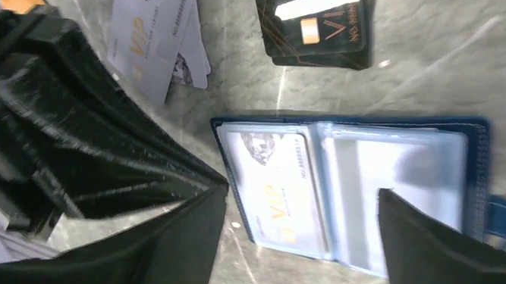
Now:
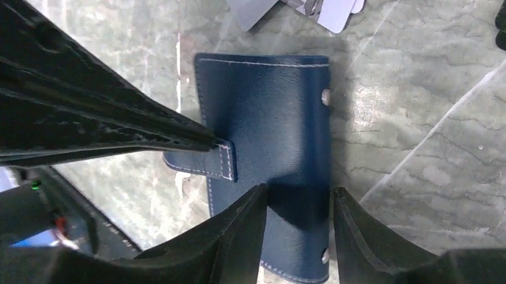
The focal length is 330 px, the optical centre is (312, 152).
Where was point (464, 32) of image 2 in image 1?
[260, 63]
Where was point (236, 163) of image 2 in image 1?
hidden
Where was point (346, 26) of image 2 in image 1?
[208, 83]
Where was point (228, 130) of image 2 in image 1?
moved
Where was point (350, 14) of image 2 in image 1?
[207, 75]
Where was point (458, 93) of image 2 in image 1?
[275, 95]
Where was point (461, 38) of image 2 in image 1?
[260, 67]
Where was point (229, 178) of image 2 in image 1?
hidden
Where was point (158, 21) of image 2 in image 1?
hidden
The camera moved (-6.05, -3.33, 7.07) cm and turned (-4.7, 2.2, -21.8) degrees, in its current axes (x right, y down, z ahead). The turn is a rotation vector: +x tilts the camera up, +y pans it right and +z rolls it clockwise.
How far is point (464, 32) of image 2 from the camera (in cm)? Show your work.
Match in image 1: (260, 63)
Lens distortion: small
With the camera's turn undone = (260, 63) rotated by (4.7, -2.2, 21.8) degrees = (289, 17)
Disparity in x = 289 - 464 = -175 px
Pixels from centre = 289 - 312 = -23 px
Depth = (focal length * move right - pixels from centre * move ahead) / disparity = (330 * (-6.05) - (-23) * 7.07) / (-175) = (-1996.5 - (-162.61)) / (-175) = -1833.89 / (-175) = 10.5 cm
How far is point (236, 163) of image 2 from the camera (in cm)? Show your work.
Match in image 1: hidden, so can't triangulate
Estimated depth ~ 16.0 cm
